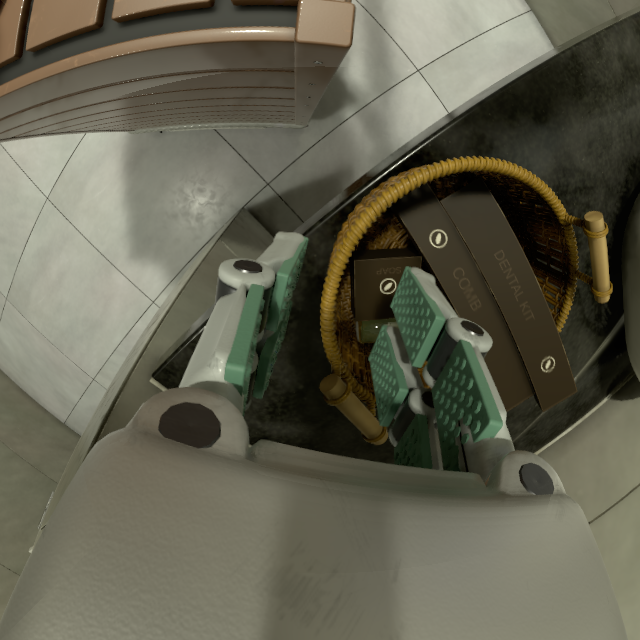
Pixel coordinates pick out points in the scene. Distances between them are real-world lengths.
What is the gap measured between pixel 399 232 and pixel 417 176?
0.082 m

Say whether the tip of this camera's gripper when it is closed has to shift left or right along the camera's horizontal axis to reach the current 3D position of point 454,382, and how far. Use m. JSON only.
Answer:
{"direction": "right", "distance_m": 0.027}

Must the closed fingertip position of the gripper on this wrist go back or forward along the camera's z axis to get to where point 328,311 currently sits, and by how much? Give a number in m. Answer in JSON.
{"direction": "forward", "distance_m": 0.059}

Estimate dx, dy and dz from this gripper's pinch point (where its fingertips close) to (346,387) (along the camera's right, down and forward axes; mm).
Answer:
(7, 38, 53)

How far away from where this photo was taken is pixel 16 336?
112.6 cm

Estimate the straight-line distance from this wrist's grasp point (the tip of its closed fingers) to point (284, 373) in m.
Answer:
0.183

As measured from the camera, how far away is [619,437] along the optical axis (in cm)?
33.8

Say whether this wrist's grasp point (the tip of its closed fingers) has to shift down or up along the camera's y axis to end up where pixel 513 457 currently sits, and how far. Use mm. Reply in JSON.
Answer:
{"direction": "down", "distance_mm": 24}

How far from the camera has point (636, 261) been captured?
0.202m

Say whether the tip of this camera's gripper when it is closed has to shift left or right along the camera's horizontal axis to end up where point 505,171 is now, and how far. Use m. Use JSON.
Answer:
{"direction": "right", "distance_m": 0.098}

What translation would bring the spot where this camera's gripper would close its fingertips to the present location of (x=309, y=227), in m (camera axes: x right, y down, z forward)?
(-0.017, -0.070, 0.107)

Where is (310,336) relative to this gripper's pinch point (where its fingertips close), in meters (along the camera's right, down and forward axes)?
(-0.017, 0.014, 0.151)

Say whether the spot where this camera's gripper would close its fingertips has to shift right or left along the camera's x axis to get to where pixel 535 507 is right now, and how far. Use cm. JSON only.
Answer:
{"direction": "right", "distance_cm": 2.4}

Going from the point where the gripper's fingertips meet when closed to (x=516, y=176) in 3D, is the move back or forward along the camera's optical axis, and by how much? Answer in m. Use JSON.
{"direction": "forward", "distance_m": 0.023}

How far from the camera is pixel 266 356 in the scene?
0.105m

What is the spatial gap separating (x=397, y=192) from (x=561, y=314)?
173 millimetres

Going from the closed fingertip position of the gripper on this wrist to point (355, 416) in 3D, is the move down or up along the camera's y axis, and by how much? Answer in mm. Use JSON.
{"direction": "down", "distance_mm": 58}

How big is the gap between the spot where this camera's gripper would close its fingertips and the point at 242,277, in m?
0.058

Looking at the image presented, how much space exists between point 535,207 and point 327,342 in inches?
7.06

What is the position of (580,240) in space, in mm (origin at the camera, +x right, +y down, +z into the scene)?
(265, -81, 247)
